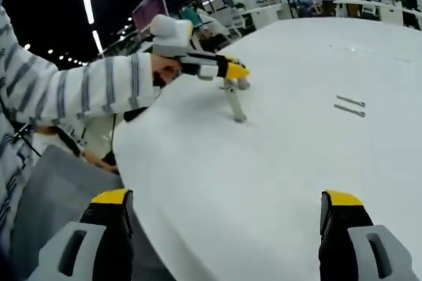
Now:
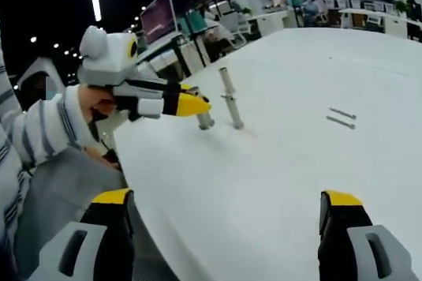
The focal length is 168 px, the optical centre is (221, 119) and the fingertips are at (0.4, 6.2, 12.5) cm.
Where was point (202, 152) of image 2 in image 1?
[204, 148]
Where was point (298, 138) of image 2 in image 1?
[306, 129]
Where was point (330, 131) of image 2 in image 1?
[338, 120]
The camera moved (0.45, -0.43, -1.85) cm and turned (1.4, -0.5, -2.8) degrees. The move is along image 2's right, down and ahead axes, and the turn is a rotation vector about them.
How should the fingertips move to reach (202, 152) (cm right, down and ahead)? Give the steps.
Match in image 1: (204, 148)
Lens distortion: small
Corrected for the turn = (204, 148) rotated by (-1.4, 0.5, 2.8) degrees = (204, 151)
Parallax in x = 204 - 202 = 2 px, too small to triangulate
Estimated depth ≈ 26.9 cm
Right of the camera = (x - centre x) × depth / focal length = (202 - 221) × 26.9 / 168 = -3.0 cm
Down from the camera = (y - centre y) × depth / focal length = (152 - 119) × 26.9 / 168 = 5.3 cm
From the fingertips = (right, down, depth) - fingertips = (-3.0, 5.3, 26.9) - (0.4, 6.2, 12.5) = (-3.4, -0.9, 14.4) cm
Between the fingers? no
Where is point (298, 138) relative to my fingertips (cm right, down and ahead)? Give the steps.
Match in image 1: (306, 129)
Lens distortion: small
Corrected for the turn = (306, 129) rotated by (-1.4, 0.5, 2.8) degrees = (307, 137)
Parallax in x = 307 - 298 = 9 px, too small to triangulate
Estimated depth ≈ 22.3 cm
Right of the camera ≈ 11.1 cm
Down from the camera ≈ 2.7 cm
From the fingertips = (right, down, depth) - fingertips = (11.1, 2.7, 22.3) - (0.4, 6.2, 12.5) = (10.7, -3.5, 9.8) cm
Between the fingers? no
